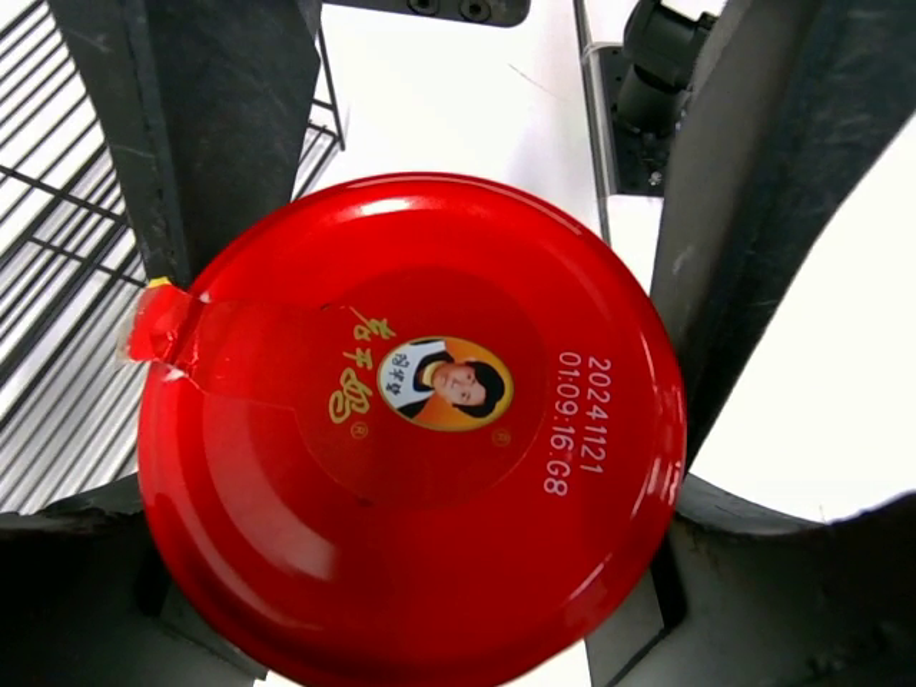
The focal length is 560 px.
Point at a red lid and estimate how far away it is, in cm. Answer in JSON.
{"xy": [411, 442], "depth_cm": 7.0}
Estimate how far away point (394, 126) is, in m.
0.56
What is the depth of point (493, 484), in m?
0.07
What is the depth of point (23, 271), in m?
0.47
